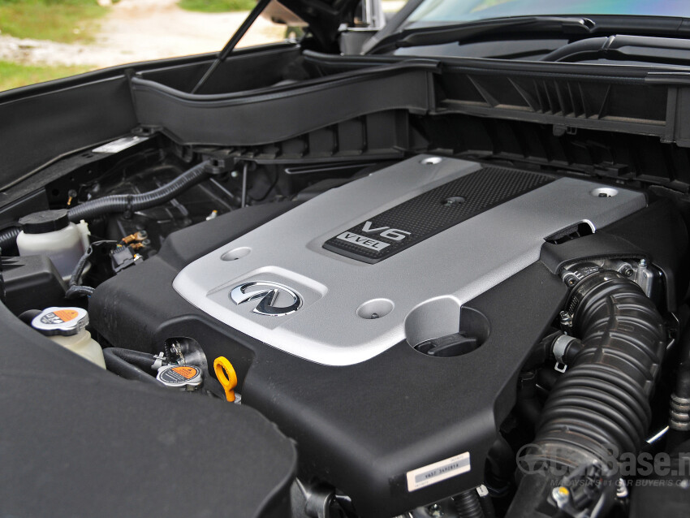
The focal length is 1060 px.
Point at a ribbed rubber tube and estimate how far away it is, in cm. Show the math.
Position in the image: (607, 367)
Edge pixels: (591, 450), (627, 279)
Apparent span = √((627 − 591)² + (450 − 279)²) = 175 px
Actual span ≈ 19.4 cm
Distance = focal length × actual span ÷ apparent span = 1060 × 19.4 ÷ 175 = 117.5 cm
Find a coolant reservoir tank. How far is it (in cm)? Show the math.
Position in the image: (70, 332)
Edge pixels: (43, 311), (105, 360)
Apparent span = √((105 − 43)² + (360 − 311)²) = 79 px
Actual span ≈ 9.4 cm
Distance = focal length × actual span ÷ apparent span = 1060 × 9.4 ÷ 79 = 126.1 cm
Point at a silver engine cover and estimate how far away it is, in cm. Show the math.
Position in the image: (390, 282)
Edge pixels: (196, 305), (644, 198)
Apparent span = √((644 − 196)² + (305 − 198)²) = 461 px
Actual span ≈ 60.4 cm
Distance = focal length × actual span ÷ apparent span = 1060 × 60.4 ÷ 461 = 138.9 cm
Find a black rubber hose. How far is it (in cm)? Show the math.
Position in the image: (140, 198)
Edge pixels: (69, 217), (209, 175)
Apparent span = √((209 − 69)² + (217 − 175)²) = 146 px
Actual span ≈ 24.9 cm
Distance = focal length × actual span ÷ apparent span = 1060 × 24.9 ÷ 146 = 180.8 cm
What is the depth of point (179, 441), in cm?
101.9
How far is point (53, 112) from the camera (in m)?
1.85
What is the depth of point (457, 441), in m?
1.11
